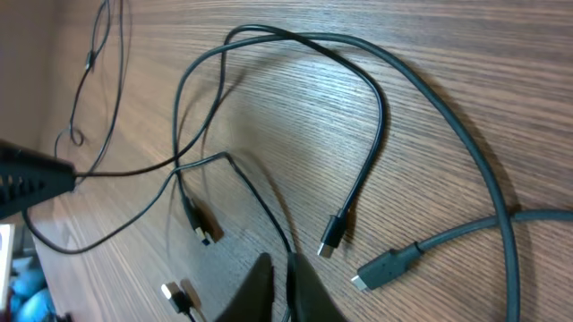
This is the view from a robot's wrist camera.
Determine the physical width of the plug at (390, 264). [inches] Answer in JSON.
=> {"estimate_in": 0.5}
